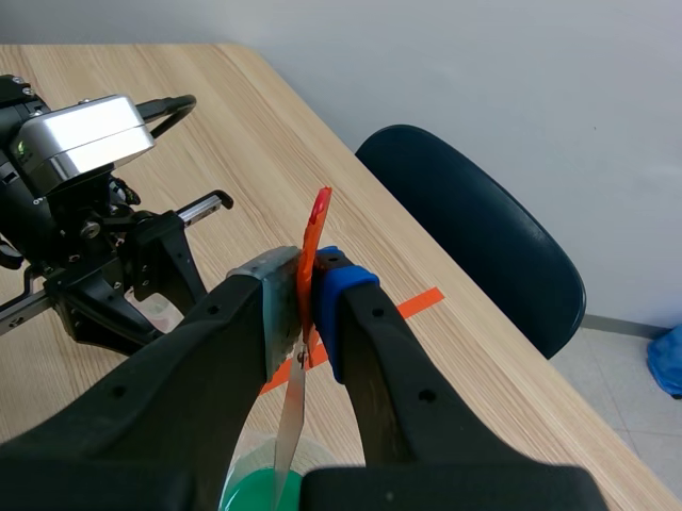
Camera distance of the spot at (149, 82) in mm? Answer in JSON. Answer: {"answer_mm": 675}
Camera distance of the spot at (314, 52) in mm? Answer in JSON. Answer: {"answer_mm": 856}
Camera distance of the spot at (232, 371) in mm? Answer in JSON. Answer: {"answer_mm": 88}
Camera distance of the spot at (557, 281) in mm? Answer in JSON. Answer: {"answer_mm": 555}
